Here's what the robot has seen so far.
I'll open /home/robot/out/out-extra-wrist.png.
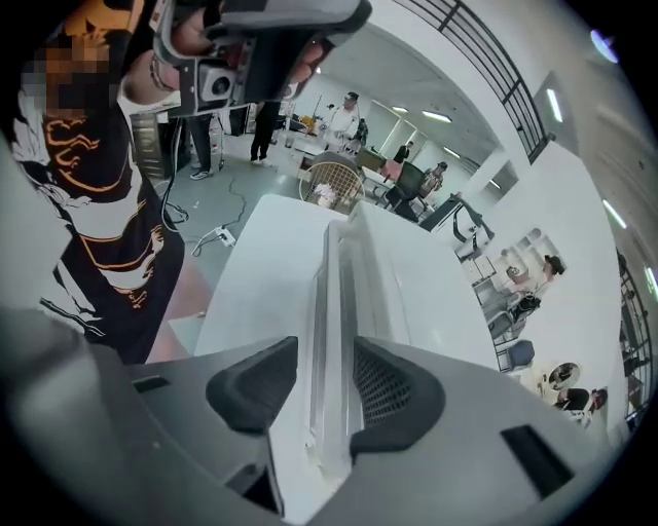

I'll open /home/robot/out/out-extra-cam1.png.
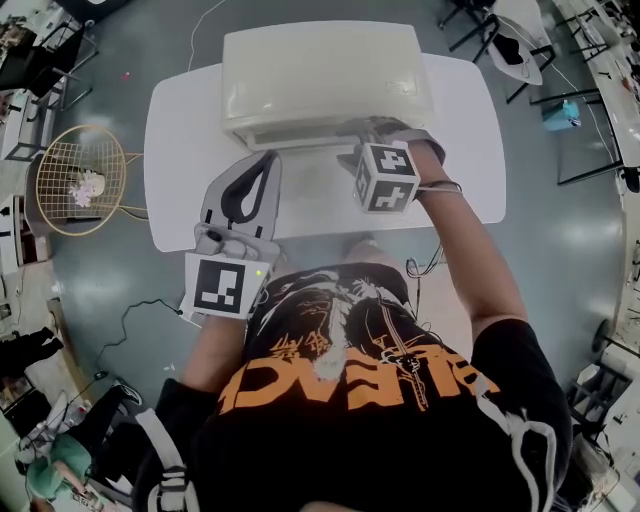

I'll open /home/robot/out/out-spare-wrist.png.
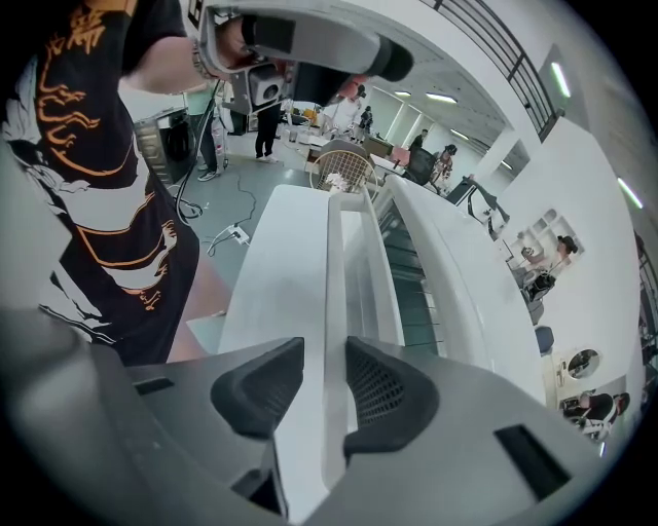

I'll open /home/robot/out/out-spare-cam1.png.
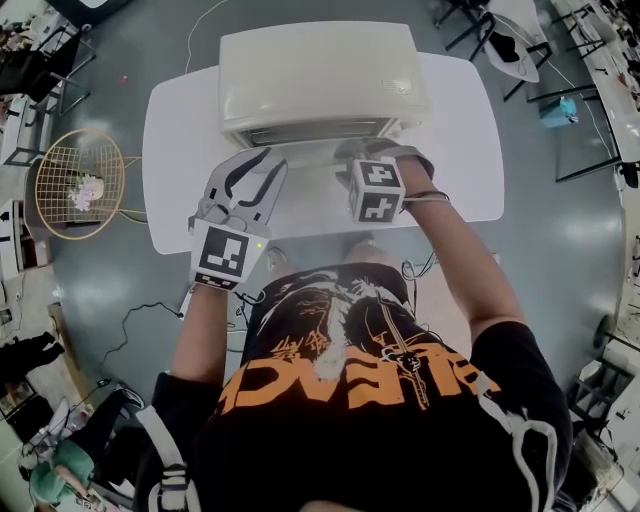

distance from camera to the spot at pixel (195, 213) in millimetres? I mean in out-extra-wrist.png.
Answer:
1183 millimeters.
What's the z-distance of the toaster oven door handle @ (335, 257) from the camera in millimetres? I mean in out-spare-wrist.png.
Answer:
133 millimeters.
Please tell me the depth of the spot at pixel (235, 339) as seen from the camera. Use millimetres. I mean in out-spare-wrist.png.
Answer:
267 millimeters.
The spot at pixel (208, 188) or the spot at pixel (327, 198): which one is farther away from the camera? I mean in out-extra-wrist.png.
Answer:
The spot at pixel (208, 188).
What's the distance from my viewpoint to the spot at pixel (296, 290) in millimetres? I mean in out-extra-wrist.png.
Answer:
415 millimeters.
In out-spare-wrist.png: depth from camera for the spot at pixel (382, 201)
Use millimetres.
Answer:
224 millimeters.
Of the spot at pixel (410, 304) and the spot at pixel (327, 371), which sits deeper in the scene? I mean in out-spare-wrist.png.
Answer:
The spot at pixel (410, 304).
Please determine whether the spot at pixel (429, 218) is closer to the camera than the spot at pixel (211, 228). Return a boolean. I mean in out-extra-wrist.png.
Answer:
False
